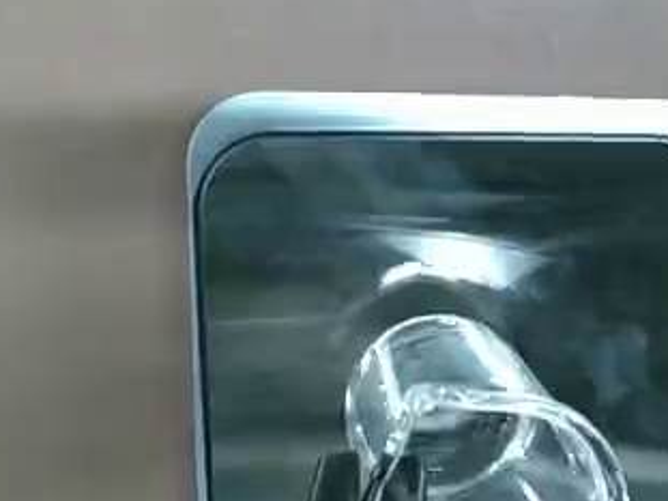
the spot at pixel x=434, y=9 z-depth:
8.9 inches
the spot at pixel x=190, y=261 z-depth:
8.8 inches
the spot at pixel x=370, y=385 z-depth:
8.6 inches
